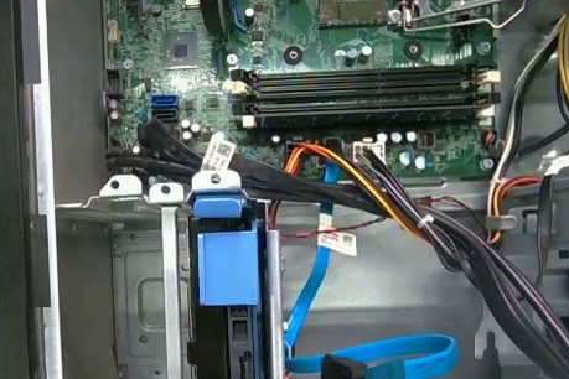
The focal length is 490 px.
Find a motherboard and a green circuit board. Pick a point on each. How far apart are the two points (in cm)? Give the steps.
Motherboard: pixel (274, 50), depth ≈ 31.2 cm
Green circuit board: pixel (145, 36), depth ≈ 31.2 cm
Gap in the image plane ≈ 8.3 cm
Depth gap = 31.2 - 31.2 = 0.0 cm
Distance = √(gap in the image plane² + depth gap²) = √(8.3² + 0.0²) = 8.3 cm
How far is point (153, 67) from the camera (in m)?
0.32
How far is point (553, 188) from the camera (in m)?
0.24
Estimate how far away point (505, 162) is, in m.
0.30
